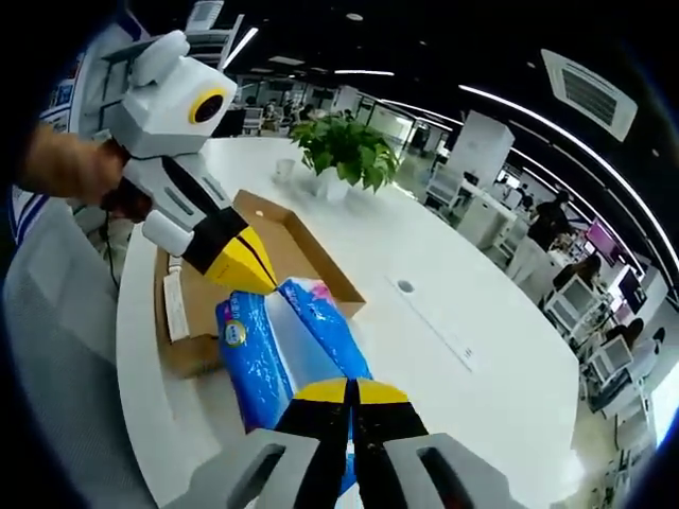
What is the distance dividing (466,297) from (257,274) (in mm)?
579

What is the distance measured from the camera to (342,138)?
0.581m

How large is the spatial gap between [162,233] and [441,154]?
6.262m

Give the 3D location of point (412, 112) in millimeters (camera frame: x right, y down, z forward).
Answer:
(1764, -4479, 4968)

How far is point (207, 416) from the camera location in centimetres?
19.7

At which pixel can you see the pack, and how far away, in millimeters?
[271,350], 126 millimeters

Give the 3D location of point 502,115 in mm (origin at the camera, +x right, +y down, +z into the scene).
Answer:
(3432, -3533, 3209)

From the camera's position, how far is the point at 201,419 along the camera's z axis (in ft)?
0.622

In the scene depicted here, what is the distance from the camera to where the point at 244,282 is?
132 millimetres

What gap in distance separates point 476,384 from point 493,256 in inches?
123.64

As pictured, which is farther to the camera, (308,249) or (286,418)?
(308,249)

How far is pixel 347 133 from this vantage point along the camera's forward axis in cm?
57.4

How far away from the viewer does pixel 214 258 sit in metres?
0.114

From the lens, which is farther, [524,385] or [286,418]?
[524,385]

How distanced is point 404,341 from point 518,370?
0.337 metres

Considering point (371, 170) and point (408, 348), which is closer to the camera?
point (408, 348)

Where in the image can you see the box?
[308, 248]

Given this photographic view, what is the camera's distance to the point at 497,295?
636mm

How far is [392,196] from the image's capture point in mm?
1026
